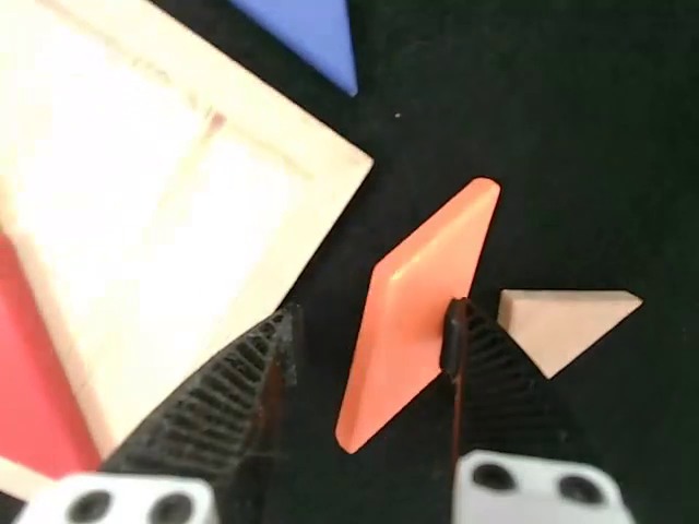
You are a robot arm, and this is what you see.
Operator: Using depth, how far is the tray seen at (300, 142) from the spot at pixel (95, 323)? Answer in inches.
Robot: 2.6 in
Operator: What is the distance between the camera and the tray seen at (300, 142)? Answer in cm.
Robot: 10.8 cm
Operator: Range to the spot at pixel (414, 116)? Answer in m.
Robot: 0.114 m
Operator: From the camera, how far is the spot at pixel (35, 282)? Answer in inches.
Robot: 4.6 in
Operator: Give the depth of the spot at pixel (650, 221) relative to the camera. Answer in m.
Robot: 0.125 m
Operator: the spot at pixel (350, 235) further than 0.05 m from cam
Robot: yes
